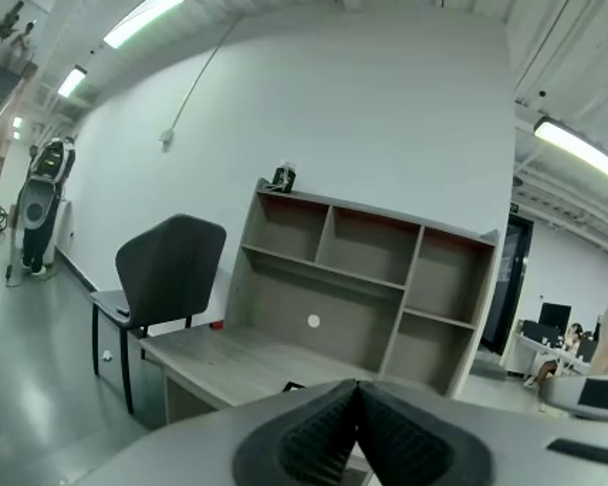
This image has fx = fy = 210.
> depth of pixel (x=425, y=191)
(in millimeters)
732 millimeters
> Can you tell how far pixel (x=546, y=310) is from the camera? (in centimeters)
170.9 centimeters
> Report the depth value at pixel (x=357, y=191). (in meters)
0.829 meters
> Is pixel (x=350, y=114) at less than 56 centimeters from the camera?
No
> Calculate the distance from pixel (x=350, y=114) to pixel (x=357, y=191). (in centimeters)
38.4 centimeters
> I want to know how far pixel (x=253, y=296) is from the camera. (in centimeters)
91.6 centimeters
